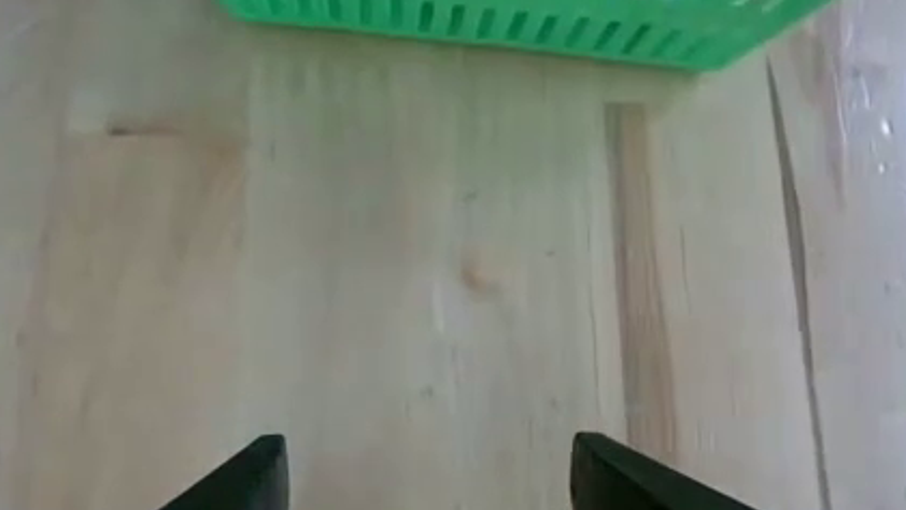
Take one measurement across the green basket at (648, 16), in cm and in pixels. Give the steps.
Actual size ≈ 12.5 cm
Opposite edges: (244, 19), (799, 19)
Size in pixels = 799 − 244 = 555 px
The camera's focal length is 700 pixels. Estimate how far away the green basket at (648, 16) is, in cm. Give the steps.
Distance = focal length × actual size / size in pixels = 700 × 12.5 / 555 = 15.8 cm
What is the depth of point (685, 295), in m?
0.164
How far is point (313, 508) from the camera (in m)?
0.150
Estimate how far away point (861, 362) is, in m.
0.163
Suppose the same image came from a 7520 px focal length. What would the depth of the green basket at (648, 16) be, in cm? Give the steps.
Distance = focal length × actual size / size in pixels = 7520 × 12.5 / 555 = 169.4 cm
